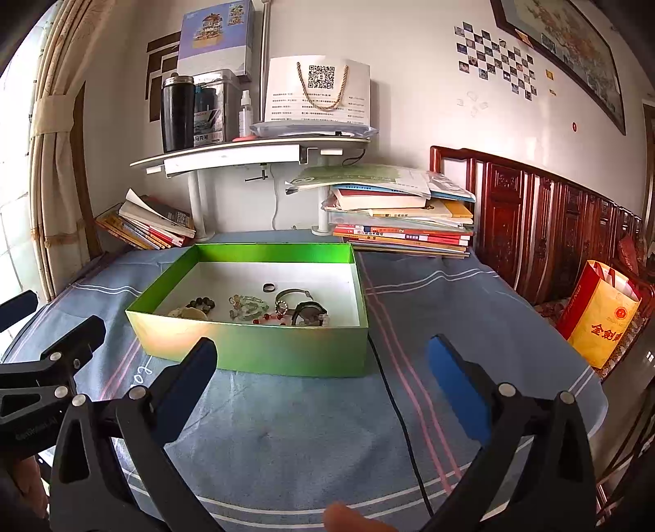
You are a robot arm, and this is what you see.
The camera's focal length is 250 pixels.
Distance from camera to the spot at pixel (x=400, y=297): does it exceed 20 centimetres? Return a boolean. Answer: True
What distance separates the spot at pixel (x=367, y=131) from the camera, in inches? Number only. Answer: 16.4
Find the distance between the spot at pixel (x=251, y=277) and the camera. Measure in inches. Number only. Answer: 16.7
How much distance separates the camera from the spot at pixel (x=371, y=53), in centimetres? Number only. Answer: 51.6
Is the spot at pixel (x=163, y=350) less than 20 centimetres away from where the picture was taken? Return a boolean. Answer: False
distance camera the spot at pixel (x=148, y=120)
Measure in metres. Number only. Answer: 0.526
